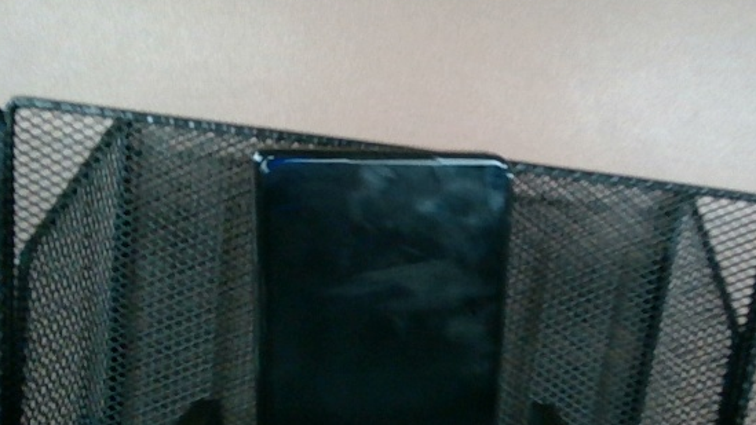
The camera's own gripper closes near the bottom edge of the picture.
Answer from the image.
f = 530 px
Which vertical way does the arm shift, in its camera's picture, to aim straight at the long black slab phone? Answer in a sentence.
In the wrist camera frame, the gripper points at the long black slab phone by going up.
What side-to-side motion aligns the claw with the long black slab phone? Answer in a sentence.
The lateral shift required before the jaws line up with the long black slab phone is 0.002 m to the right.
